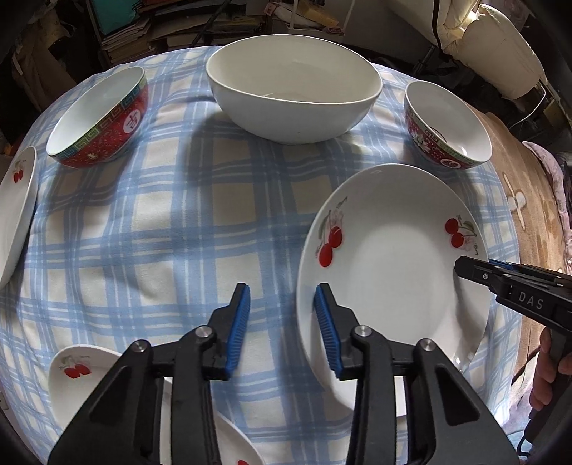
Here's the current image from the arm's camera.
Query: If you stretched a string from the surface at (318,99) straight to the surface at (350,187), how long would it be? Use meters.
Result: 0.109 meters
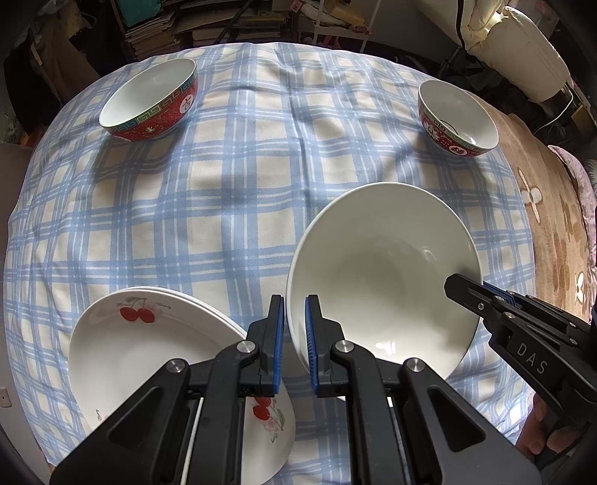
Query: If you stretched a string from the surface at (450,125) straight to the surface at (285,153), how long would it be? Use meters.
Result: 0.228 meters
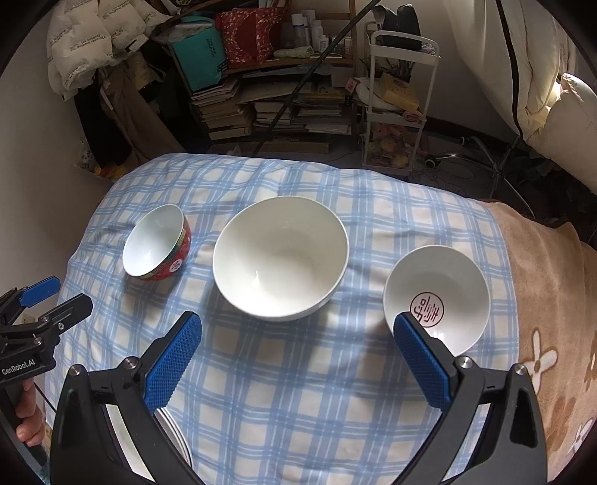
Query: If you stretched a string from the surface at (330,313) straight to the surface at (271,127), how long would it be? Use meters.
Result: 0.788 meters
